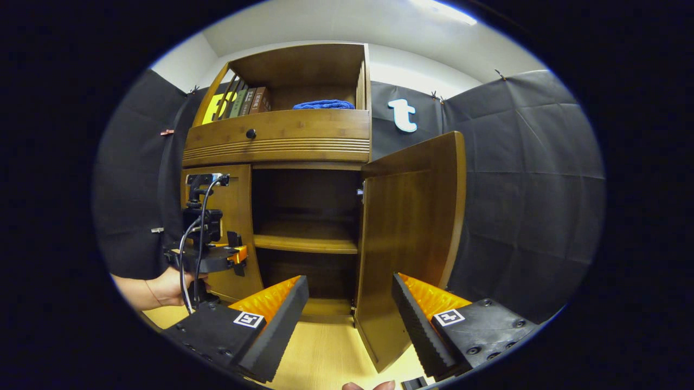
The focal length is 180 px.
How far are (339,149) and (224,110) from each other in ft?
1.841

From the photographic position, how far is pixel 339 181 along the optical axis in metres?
0.736

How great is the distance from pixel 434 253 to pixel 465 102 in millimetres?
1205

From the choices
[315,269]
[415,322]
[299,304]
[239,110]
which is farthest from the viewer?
[315,269]

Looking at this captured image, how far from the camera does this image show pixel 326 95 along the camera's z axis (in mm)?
720

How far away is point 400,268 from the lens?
0.190 metres

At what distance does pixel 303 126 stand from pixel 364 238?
12.53 inches

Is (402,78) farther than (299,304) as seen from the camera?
Yes

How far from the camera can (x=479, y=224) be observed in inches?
27.78

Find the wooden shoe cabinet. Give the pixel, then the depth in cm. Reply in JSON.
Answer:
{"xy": [282, 143], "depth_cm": 35.0}

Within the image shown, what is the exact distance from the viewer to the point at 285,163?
359 millimetres

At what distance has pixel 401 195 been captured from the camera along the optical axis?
202mm

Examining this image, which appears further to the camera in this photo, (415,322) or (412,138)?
(412,138)

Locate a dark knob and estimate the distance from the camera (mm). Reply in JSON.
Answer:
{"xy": [250, 132], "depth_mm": 325}

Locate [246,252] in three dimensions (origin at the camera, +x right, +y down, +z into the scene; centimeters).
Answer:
(-25.1, 15.0, 36.0)

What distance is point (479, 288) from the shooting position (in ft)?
1.973

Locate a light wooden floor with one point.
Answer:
[325, 346]

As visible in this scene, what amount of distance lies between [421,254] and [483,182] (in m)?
0.847

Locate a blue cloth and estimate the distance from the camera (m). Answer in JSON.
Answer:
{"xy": [323, 104], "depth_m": 0.444}

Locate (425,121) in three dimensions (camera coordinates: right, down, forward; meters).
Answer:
(0.509, -0.582, 0.960)

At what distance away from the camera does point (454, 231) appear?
108 mm
